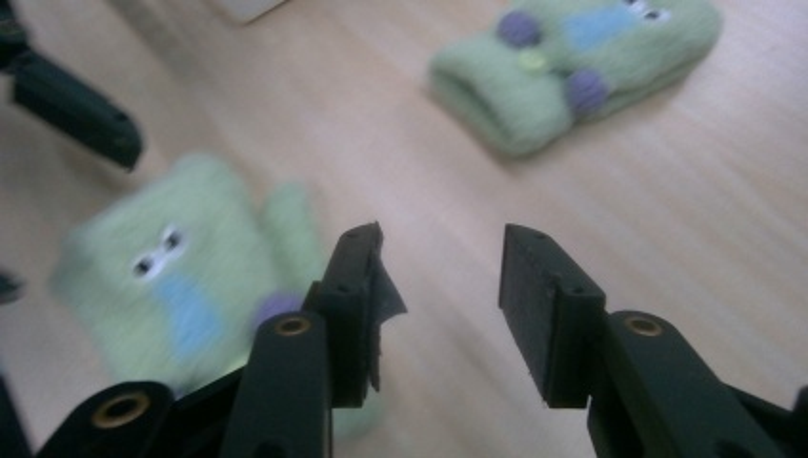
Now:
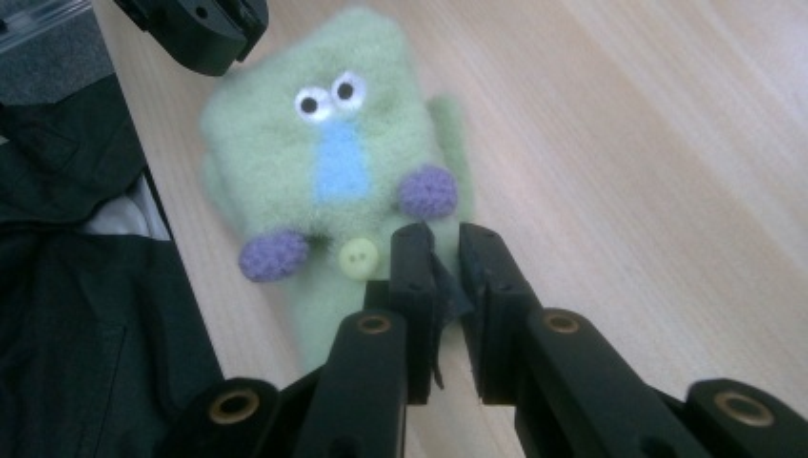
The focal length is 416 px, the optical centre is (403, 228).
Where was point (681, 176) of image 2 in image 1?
[534, 214]
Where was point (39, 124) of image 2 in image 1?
out of view
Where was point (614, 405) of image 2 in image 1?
on the gripper
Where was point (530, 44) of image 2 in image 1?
[378, 113]
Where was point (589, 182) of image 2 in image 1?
[451, 235]
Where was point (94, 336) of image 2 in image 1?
out of view
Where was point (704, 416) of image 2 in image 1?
on the gripper
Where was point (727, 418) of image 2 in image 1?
on the gripper
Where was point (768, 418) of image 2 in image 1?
on the gripper
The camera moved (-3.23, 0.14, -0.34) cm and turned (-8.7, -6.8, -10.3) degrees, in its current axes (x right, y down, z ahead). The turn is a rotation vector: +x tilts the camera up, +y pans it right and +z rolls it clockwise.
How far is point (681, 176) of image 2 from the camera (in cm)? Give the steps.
Same point in image 1: (534, 214)
Lens distortion: small
With the camera's turn undone = (534, 214) rotated by (8.7, 6.8, 10.3) degrees = (599, 178)
Parallax in x = 599 − 681 = -82 px
Pixels from centre = 599 − 403 = 196 px
Depth = (focal length × move right − pixels from centre × move ahead) / parallax = (416 × (-3.23) − 196 × (-0.34)) / (-82) = (-1343.68 − (-66.64)) / (-82) = -1277.04 / (-82) = 15.6 cm
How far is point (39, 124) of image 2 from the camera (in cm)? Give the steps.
Same point in image 1: out of view, so can't triangulate
Estimated depth ≈ 31.8 cm
